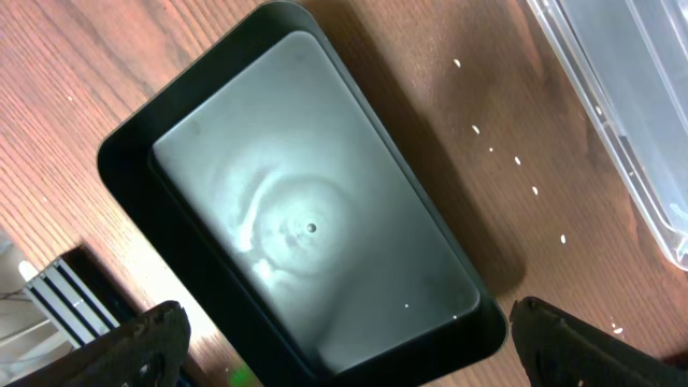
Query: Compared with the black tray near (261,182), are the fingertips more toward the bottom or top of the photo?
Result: The fingertips are closer to the bottom edge than the black tray near (261,182).
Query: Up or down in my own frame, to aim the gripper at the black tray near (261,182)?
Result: In gripper coordinates, the vertical direction toward the black tray near (261,182) is down.
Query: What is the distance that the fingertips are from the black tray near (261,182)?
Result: From the fingertips, the distance to the black tray comes to 192 millimetres.
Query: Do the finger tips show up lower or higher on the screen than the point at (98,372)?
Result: The finger tips are higher in the image.
